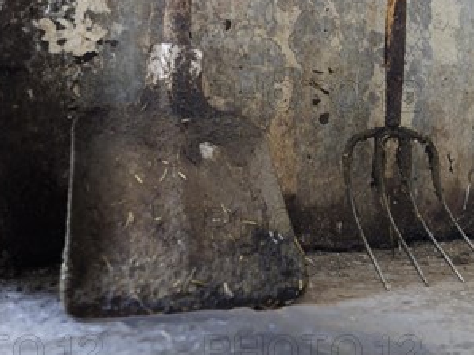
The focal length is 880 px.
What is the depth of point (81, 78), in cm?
133.7
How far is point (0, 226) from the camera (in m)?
1.298
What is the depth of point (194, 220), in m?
1.205
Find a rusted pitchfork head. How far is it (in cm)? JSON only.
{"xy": [406, 188], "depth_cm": 154.3}
